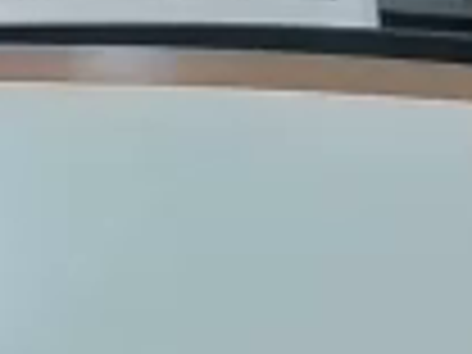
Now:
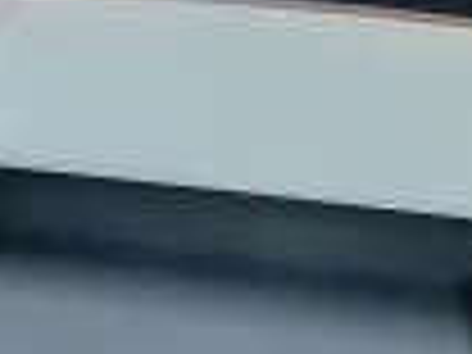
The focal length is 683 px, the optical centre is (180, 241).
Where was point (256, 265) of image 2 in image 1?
out of view
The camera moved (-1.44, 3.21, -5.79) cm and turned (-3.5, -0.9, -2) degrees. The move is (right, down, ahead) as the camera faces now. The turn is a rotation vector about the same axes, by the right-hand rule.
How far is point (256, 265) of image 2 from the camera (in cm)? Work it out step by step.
Match in image 1: out of view, so can't triangulate
Depth ≈ 22.8 cm
